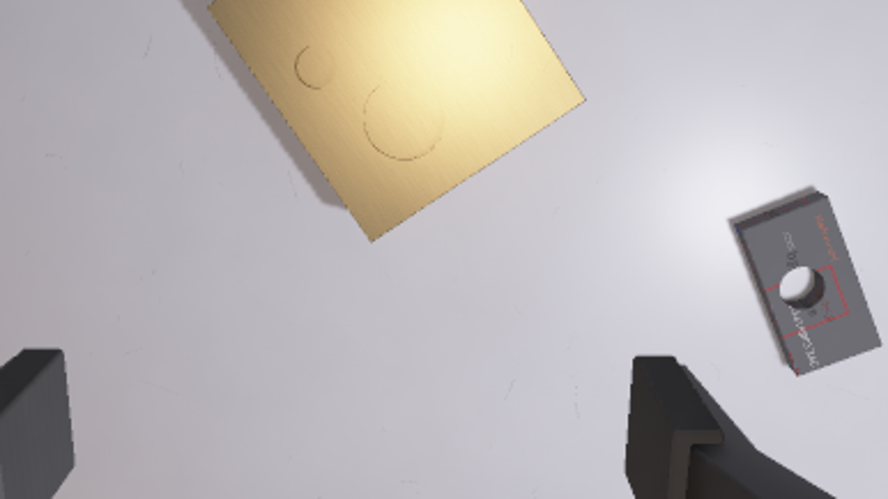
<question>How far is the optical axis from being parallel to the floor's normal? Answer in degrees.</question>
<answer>13</answer>
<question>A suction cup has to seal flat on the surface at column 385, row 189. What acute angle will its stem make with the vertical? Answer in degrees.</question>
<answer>0</answer>
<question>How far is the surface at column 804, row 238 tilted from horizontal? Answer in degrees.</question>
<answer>0</answer>
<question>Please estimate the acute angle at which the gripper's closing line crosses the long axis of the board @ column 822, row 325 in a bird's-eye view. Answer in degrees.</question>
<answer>66</answer>
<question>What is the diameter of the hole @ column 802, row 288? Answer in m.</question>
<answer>0.021</answer>
